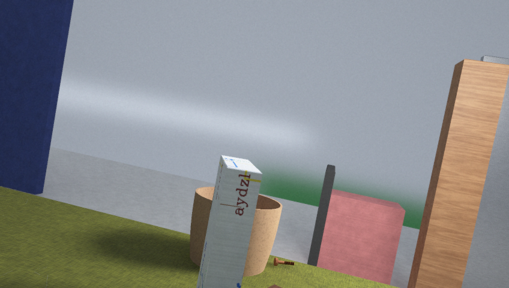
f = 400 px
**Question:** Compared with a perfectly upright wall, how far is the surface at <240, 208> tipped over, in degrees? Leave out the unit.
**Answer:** 0

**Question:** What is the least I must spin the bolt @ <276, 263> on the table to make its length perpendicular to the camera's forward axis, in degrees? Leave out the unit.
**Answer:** 12

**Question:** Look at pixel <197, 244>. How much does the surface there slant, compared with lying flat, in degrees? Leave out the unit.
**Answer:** 83

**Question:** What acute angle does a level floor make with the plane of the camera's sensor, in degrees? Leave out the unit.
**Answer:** 87

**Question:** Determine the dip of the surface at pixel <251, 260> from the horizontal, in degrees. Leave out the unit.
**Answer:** 82

